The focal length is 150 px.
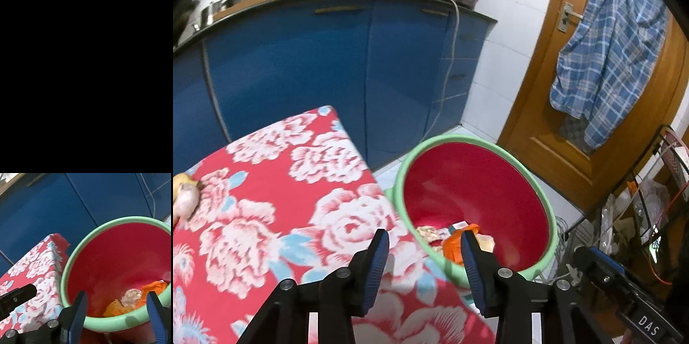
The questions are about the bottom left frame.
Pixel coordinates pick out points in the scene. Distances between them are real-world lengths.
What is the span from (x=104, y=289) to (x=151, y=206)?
2.530 feet

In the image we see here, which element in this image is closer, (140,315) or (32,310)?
(140,315)

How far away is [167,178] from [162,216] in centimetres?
30.2

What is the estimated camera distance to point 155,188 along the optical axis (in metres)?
0.87

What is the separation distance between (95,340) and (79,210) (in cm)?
61.9

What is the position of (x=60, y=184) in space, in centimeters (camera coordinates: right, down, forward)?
(-13.1, -34.5, 64.6)

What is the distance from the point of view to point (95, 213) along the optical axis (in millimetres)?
777

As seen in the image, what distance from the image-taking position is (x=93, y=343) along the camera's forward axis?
0.802 feet

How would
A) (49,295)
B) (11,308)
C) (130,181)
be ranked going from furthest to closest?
(130,181) → (49,295) → (11,308)

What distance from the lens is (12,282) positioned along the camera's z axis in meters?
0.43

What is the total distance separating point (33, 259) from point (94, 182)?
1.649 ft

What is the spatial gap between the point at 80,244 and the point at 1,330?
29.2cm

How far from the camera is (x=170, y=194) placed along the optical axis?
3.102 ft

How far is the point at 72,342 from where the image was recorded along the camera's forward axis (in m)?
0.07

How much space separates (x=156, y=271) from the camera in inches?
15.10

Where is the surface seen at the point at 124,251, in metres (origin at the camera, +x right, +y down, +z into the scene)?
(0.100, -0.017, 0.374)

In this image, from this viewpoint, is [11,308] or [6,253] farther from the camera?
[6,253]

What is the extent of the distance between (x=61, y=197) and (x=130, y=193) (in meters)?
0.41

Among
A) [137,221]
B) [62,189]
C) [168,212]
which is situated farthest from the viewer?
[168,212]

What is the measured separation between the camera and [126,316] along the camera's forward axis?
168 mm

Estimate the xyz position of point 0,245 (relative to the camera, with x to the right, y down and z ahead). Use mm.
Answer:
(-411, -56, 637)

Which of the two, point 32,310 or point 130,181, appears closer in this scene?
point 32,310

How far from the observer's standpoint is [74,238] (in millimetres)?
786
